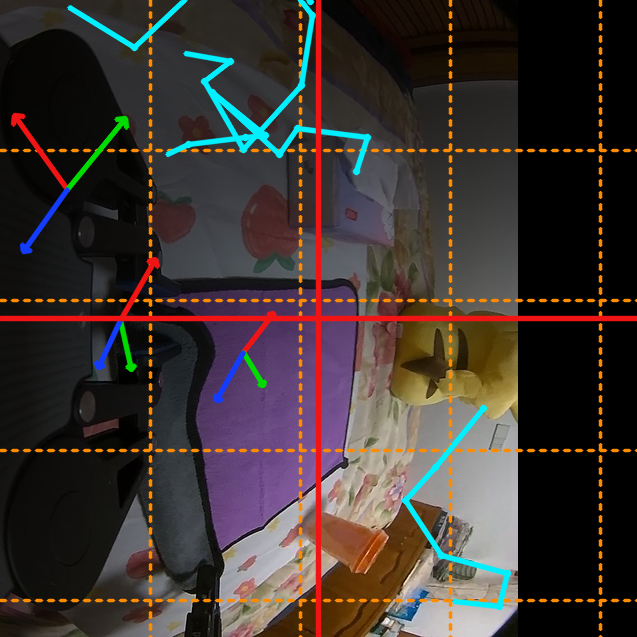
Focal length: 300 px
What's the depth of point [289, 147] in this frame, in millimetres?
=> Approximately 251 millimetres
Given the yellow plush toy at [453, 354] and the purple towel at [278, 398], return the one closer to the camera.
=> The purple towel
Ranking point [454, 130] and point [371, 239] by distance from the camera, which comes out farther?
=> Point [454, 130]
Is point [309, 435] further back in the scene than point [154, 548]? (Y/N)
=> Y
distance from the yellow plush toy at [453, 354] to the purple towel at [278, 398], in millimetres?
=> Approximately 439 millimetres
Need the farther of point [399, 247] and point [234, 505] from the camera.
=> Point [399, 247]
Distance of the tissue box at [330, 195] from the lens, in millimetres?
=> Approximately 232 millimetres
